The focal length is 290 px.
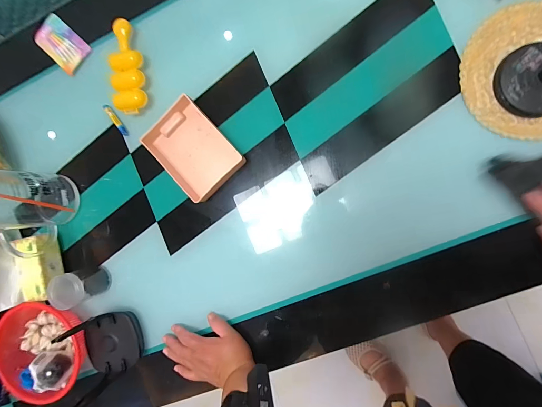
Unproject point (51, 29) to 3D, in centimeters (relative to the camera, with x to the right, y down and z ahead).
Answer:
(-42.8, -34.1, 57.2)

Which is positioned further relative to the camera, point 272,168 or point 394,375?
point 394,375

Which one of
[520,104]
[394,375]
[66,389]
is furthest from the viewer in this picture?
[394,375]

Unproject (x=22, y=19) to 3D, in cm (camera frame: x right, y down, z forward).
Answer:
(-75.1, -55.5, 88.4)

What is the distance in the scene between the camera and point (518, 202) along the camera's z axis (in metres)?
0.449

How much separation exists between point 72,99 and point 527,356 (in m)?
1.535

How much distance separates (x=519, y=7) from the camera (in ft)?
1.476

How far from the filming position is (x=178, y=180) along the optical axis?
510 millimetres

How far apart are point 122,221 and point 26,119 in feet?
1.019

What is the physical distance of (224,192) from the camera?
0.530 meters

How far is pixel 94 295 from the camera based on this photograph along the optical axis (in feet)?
1.852

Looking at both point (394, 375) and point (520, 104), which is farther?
point (394, 375)

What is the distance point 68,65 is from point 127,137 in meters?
0.183

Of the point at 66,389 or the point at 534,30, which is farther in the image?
the point at 66,389

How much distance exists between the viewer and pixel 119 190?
0.680 m

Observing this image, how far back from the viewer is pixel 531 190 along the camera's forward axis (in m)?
0.442

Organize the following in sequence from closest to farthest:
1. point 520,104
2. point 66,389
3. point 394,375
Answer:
point 520,104 → point 66,389 → point 394,375

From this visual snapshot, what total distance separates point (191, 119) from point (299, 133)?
0.659ft

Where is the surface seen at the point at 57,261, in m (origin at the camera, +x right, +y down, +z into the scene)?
(-0.419, 0.114, 0.574)

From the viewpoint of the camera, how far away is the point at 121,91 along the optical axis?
1.772 feet

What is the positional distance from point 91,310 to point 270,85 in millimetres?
539

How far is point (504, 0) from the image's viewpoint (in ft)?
1.471

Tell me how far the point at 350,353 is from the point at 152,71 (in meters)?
1.005
